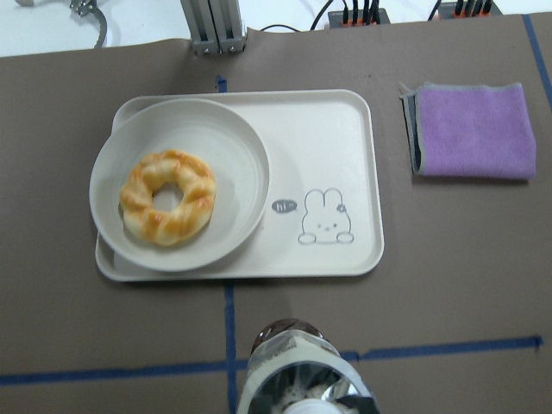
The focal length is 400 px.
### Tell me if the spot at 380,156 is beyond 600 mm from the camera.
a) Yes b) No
b

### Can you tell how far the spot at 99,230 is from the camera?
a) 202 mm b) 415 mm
b

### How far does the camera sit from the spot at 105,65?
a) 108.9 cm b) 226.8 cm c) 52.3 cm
c

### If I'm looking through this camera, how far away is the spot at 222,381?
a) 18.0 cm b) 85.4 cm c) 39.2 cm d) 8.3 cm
c

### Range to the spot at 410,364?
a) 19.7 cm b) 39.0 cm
b

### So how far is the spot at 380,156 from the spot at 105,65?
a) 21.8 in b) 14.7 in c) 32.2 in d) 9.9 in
b

